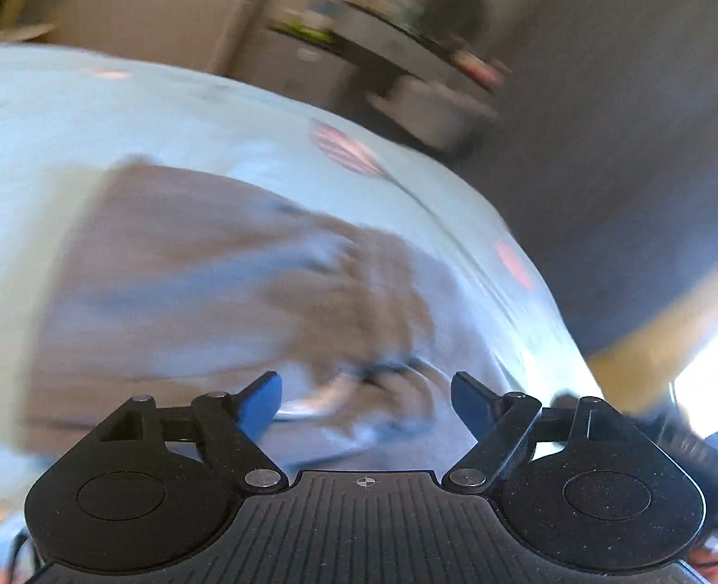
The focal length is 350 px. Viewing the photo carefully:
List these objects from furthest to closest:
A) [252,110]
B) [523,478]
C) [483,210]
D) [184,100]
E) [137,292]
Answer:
1. [483,210]
2. [252,110]
3. [184,100]
4. [137,292]
5. [523,478]

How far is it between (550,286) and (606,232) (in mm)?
317

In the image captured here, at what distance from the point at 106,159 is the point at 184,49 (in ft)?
5.109

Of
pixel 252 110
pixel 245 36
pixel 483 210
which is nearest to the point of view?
pixel 252 110

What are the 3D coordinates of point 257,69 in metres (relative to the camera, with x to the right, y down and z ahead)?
(-0.415, -0.899, 1.150)

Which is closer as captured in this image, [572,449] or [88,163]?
[572,449]

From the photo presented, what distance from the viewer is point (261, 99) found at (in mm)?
508

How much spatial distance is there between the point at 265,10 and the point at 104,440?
178.3 cm

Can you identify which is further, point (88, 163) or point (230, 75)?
point (230, 75)

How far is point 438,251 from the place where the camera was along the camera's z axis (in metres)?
0.491

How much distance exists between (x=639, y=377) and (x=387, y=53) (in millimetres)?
1634

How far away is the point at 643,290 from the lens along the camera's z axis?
90.0 centimetres

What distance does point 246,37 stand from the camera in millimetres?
1150

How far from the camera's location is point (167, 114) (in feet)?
1.160

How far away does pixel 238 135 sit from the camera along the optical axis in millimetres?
405

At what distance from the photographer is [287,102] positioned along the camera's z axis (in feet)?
1.793

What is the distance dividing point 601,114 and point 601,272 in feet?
2.228

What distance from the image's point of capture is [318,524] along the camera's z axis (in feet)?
0.163

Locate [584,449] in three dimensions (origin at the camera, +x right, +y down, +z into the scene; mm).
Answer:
(50, 35, 59)

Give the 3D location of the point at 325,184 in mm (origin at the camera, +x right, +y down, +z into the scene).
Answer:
(-45, -140, 438)

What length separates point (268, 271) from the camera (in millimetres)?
255

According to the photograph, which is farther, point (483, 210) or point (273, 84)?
point (273, 84)

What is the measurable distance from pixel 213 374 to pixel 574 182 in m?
1.444
